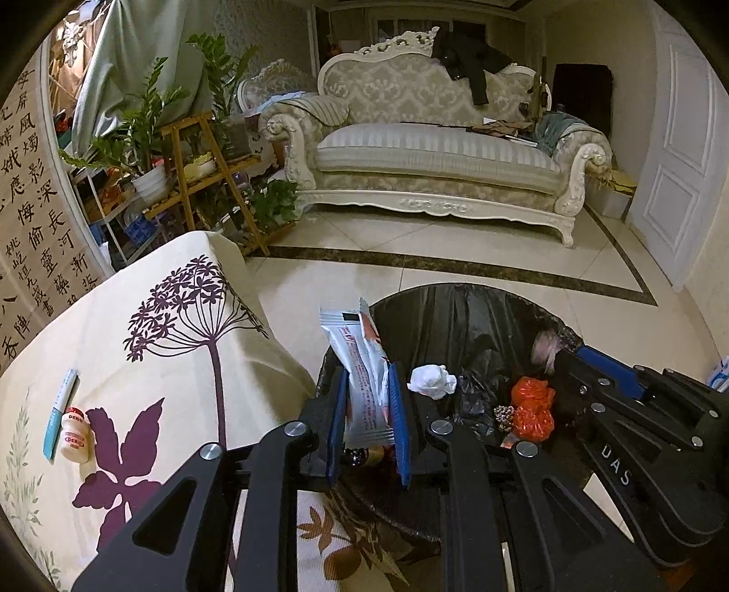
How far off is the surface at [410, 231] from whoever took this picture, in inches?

approximately 55.2 in

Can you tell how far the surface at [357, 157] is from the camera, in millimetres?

approximately 1216 mm

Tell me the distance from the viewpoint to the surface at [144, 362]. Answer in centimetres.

approximately 15.8 cm

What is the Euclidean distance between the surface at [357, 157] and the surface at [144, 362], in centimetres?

approximately 130.9 cm

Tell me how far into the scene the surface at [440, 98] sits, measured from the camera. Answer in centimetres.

approximately 139.7 cm

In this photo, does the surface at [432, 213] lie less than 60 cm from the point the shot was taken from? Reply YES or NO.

NO

